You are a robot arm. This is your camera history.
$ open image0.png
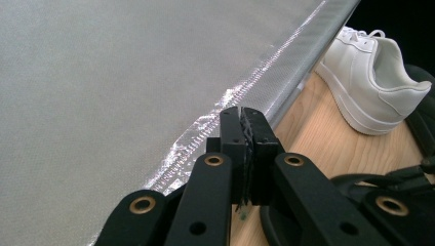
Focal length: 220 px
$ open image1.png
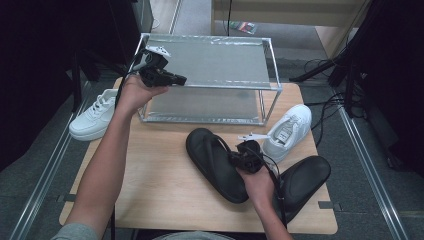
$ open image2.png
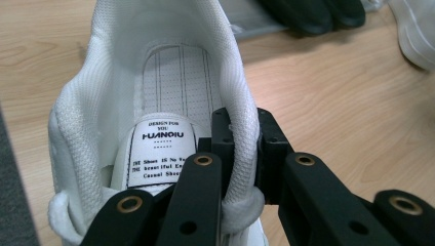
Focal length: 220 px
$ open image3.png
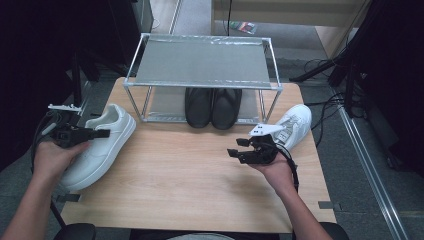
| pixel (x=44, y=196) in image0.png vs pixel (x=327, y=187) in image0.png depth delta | 3.9 centimetres. |
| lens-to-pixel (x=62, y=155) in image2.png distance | 8.2 centimetres. |
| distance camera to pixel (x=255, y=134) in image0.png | 8.4 centimetres. |
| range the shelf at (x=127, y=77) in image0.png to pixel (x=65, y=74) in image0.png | 3.7 centimetres. |
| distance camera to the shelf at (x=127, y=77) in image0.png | 14.0 centimetres. |
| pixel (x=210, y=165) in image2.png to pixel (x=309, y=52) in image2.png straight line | 32.6 centimetres. |
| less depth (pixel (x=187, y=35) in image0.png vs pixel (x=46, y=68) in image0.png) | Pixel (x=46, y=68) in image0.png. |
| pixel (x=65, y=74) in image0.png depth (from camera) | 13.6 centimetres. |
